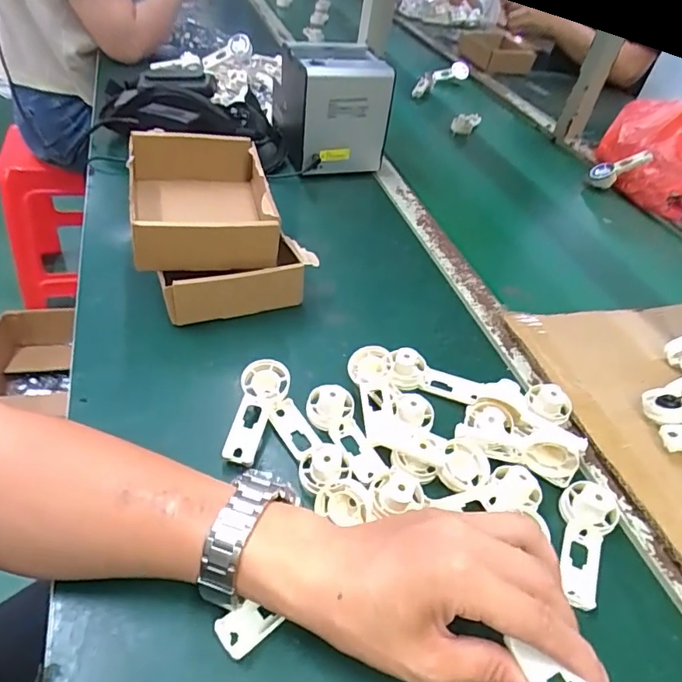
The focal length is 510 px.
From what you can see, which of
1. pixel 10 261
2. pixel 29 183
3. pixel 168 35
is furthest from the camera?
pixel 10 261

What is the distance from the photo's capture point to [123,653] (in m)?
0.30

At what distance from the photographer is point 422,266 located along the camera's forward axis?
603 millimetres

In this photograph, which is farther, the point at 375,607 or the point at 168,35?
the point at 168,35

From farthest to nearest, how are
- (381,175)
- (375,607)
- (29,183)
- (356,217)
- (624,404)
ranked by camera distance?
(29,183), (381,175), (356,217), (624,404), (375,607)

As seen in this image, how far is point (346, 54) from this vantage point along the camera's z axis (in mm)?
699

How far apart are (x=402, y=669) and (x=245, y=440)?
196mm

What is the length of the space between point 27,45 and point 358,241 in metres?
0.81

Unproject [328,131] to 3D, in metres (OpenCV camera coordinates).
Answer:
(-0.017, -0.297, 0.721)

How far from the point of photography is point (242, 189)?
1.916 ft

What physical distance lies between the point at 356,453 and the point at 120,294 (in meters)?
0.31

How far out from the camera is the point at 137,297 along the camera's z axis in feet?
1.72

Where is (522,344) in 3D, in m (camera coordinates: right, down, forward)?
(0.186, 0.003, 0.524)

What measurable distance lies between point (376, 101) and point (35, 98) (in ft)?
2.55

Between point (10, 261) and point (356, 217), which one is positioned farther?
point (10, 261)

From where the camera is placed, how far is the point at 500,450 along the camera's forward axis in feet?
1.35

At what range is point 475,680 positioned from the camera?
25.5 cm

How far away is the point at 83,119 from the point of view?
3.468 ft

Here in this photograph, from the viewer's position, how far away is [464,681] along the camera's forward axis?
25.5 centimetres

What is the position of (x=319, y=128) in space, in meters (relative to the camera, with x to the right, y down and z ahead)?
(-0.030, -0.297, 0.710)

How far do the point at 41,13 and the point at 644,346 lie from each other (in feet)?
3.66

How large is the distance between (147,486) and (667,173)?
96.2cm
